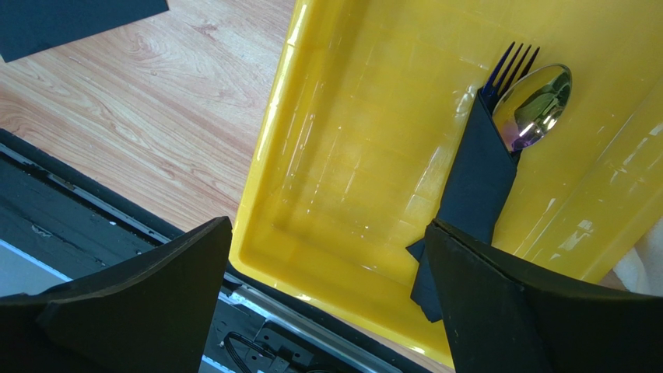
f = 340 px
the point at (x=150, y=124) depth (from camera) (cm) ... 32
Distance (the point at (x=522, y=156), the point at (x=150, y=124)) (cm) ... 33
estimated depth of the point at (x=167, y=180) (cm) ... 34
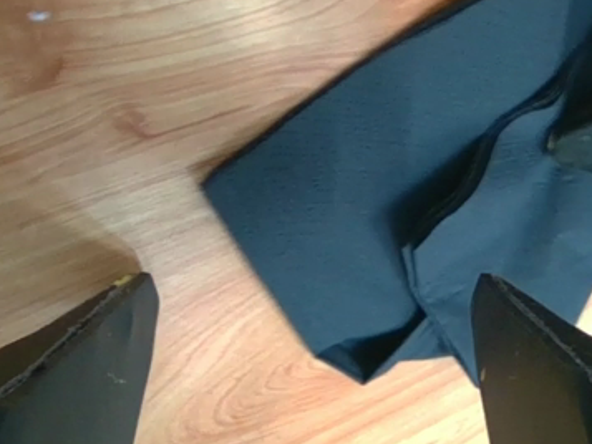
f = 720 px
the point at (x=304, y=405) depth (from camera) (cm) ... 22
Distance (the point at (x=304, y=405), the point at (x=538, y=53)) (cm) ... 12
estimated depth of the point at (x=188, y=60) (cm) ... 13
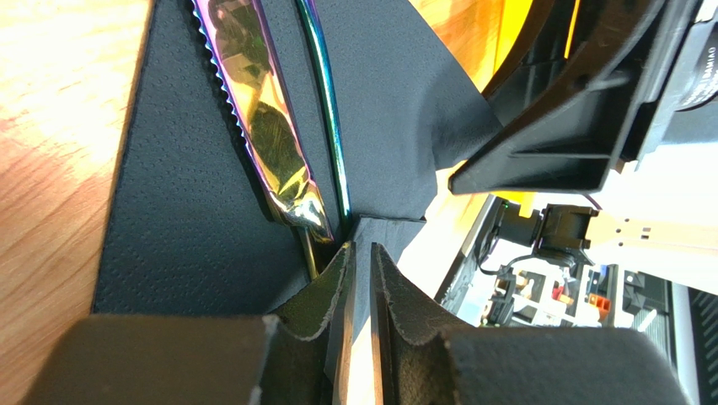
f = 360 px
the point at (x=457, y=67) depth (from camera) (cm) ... 20
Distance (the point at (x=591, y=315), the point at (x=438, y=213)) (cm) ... 453
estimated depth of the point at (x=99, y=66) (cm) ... 6
